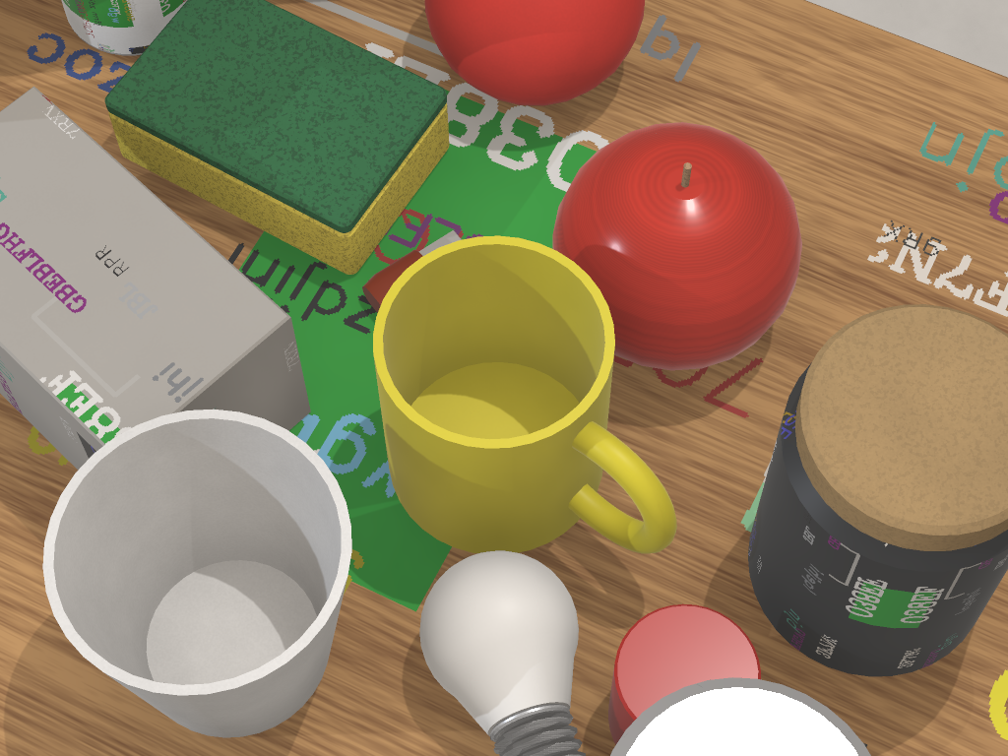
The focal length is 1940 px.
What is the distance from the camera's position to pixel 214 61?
683 mm

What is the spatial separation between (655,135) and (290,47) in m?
0.143

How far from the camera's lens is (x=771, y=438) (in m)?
0.652

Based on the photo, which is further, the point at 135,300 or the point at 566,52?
the point at 566,52

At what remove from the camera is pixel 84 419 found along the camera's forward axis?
582 mm

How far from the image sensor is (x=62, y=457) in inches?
25.61

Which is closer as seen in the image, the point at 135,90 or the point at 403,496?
the point at 403,496

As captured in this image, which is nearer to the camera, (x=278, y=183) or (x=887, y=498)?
(x=887, y=498)

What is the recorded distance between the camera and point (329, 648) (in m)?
0.589

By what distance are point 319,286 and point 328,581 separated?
133 mm

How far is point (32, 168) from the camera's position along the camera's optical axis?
62.4cm

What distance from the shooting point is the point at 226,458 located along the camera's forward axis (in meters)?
0.582

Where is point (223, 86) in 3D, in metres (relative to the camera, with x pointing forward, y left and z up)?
(0.678, 0.098, 0.102)

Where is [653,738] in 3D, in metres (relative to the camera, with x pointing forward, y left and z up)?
(0.491, -0.038, -0.091)

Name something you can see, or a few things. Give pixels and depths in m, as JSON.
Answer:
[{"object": "cup", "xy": [203, 567], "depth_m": 0.627}, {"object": "mug", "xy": [504, 377], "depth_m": 0.659}]

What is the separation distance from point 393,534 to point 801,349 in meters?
0.155

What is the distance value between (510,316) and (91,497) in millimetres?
150

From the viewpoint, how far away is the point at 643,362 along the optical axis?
2.083ft
